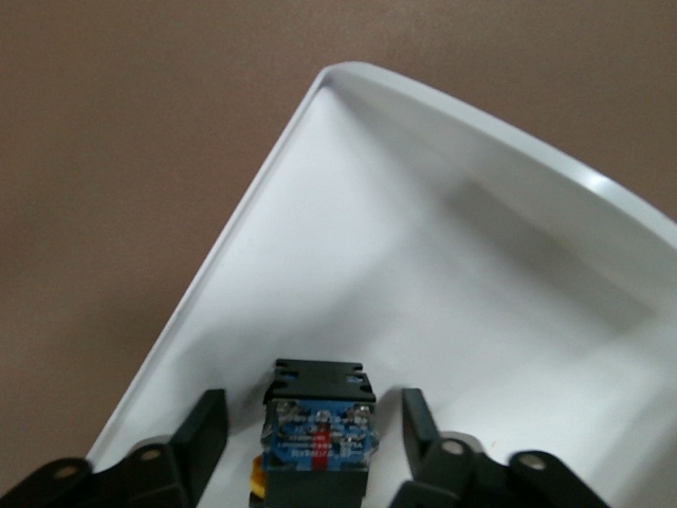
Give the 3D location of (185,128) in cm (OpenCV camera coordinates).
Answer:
(-7.6, -6.2, 19.8)

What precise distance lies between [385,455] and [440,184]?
111 millimetres

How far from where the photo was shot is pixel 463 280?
0.512 feet

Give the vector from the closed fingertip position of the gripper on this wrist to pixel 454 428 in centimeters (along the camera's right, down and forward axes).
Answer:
(5.8, 1.2, 0.5)

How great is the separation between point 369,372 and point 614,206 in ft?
0.330

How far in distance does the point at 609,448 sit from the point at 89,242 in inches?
10.26

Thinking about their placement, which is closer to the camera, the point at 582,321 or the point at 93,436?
the point at 582,321

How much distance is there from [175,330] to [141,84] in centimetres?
12.6

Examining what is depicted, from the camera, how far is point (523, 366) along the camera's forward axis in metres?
0.167

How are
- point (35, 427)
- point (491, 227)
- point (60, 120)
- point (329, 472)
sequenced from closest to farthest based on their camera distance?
point (329, 472) → point (491, 227) → point (60, 120) → point (35, 427)

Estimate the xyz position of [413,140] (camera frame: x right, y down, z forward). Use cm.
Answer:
(2.4, -3.8, 13.6)

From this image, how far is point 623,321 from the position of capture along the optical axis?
0.167 m

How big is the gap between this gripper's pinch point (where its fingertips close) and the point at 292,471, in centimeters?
3.9

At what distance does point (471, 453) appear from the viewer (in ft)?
0.358

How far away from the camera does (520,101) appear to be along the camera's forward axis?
21.7 centimetres

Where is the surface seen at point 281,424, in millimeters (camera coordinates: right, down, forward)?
(-18, 53, 127)

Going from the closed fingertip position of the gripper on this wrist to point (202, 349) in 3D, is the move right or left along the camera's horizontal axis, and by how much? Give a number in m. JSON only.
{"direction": "left", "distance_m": 0.037}

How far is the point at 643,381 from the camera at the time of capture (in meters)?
0.171

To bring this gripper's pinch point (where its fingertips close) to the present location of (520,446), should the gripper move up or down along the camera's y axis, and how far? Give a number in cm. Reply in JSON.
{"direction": "down", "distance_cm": 2.2}

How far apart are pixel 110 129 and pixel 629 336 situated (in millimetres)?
250

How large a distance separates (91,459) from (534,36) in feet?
0.891

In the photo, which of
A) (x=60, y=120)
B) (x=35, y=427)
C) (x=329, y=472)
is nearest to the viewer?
(x=329, y=472)

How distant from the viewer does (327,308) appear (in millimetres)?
150

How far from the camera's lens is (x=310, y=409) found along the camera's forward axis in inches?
5.08

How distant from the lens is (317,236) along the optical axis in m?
0.142

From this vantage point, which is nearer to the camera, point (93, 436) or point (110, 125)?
point (110, 125)

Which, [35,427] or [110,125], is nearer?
[110,125]
